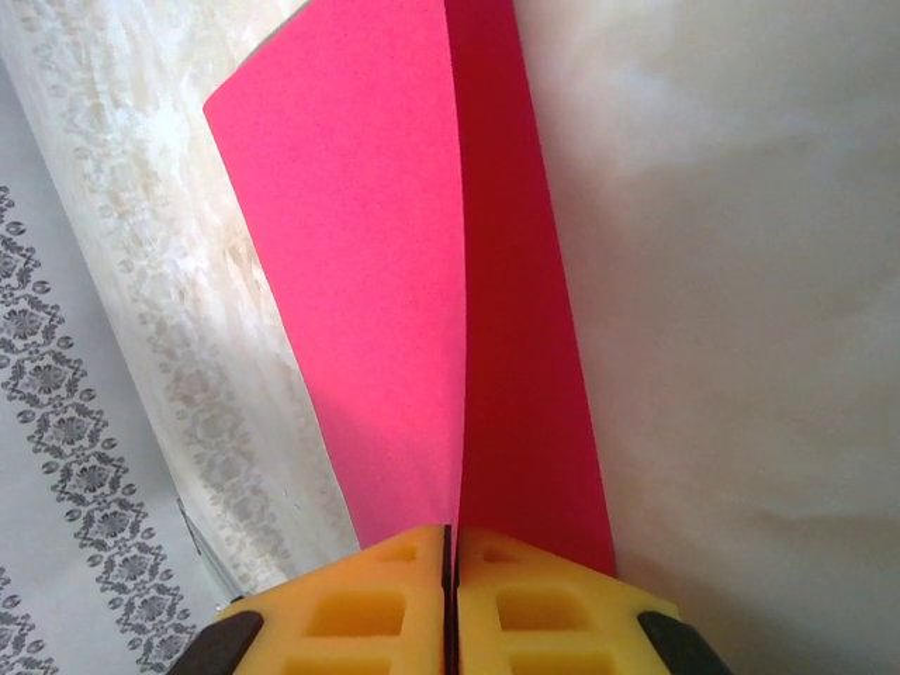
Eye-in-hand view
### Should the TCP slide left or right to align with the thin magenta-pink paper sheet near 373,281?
left

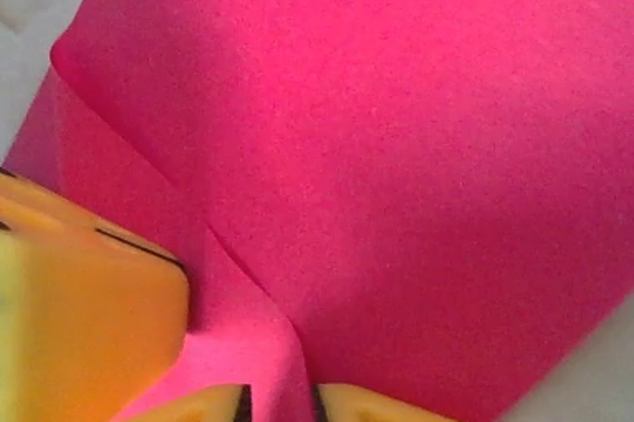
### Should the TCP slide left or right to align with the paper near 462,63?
right

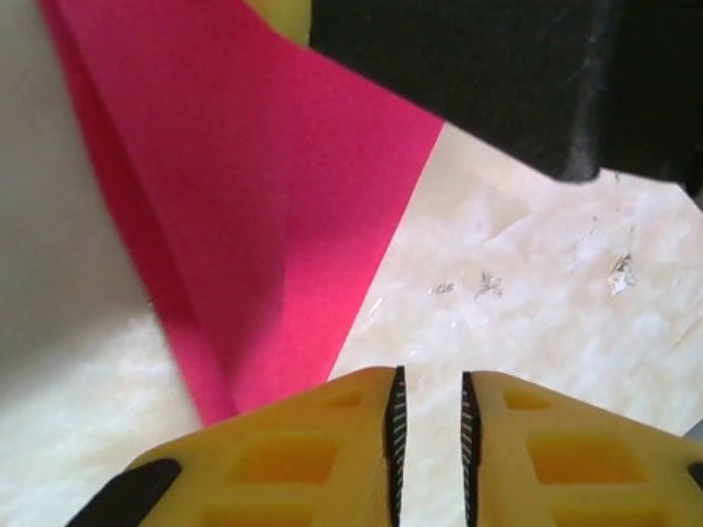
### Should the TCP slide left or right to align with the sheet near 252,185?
left

